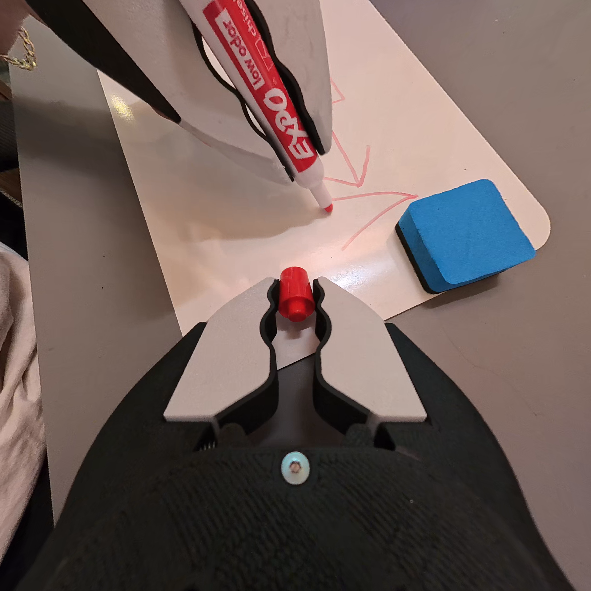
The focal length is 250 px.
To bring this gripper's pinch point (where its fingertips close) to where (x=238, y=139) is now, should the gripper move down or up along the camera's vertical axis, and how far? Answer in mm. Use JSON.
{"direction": "up", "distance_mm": 61}

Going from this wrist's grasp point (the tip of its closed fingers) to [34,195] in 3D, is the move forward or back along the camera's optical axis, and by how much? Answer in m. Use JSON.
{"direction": "forward", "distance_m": 0.035}

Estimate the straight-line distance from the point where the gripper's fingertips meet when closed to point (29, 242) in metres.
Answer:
0.187

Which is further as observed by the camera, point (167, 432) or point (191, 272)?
point (191, 272)

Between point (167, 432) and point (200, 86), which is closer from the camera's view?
point (167, 432)

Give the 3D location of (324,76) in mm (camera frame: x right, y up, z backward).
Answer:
(13, 93, -105)

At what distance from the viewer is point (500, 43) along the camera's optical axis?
19.1cm

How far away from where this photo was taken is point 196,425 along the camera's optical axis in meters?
0.062

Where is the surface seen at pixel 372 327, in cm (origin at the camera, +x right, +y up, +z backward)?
(2.9, -1.2, -9.2)

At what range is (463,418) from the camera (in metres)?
0.063

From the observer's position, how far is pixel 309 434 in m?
0.130

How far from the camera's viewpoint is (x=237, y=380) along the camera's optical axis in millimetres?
72

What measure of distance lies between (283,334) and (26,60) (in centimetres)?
31.6

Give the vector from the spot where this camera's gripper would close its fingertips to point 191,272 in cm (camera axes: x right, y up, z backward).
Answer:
(-6.6, 0.7, -1.2)

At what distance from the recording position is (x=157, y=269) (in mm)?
159

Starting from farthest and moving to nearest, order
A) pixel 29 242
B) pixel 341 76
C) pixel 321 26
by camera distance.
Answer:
pixel 341 76 → pixel 29 242 → pixel 321 26

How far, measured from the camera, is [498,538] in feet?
0.136

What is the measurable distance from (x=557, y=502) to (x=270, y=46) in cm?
23.5

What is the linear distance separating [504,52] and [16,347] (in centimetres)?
45.2

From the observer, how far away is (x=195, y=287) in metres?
0.154

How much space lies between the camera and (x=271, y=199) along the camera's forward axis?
16.7 centimetres

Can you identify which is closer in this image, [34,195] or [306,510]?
[306,510]

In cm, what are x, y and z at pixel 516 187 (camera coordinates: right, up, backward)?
(14.0, 6.8, -15.8)

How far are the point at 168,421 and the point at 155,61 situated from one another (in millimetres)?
122

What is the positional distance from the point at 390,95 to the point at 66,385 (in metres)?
0.287

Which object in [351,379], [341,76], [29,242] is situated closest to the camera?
[351,379]

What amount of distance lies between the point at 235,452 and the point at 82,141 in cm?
25.4
